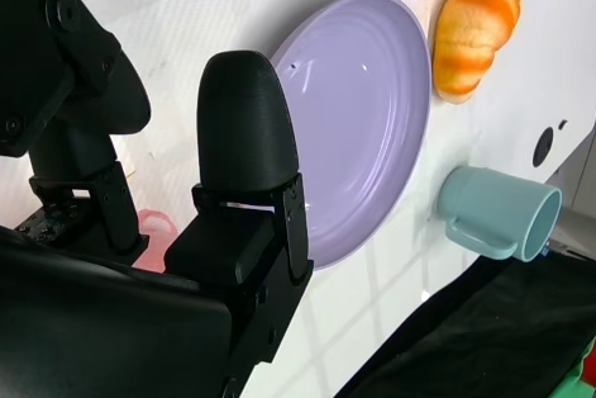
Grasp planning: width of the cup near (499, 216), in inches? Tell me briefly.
A grasp on the cup near (499, 216) requires a jaw opening of about 4.5 in.
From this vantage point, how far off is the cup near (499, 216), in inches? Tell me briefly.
Relative to the camera, the cup near (499, 216) sits at a depth of 18.6 in.
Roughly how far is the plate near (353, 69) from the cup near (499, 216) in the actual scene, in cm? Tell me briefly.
distance from the plate near (353, 69) to the cup near (499, 216) is roughly 23.1 cm
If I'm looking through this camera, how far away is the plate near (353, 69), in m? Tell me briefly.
The z-distance from the camera to the plate near (353, 69) is 0.353 m.
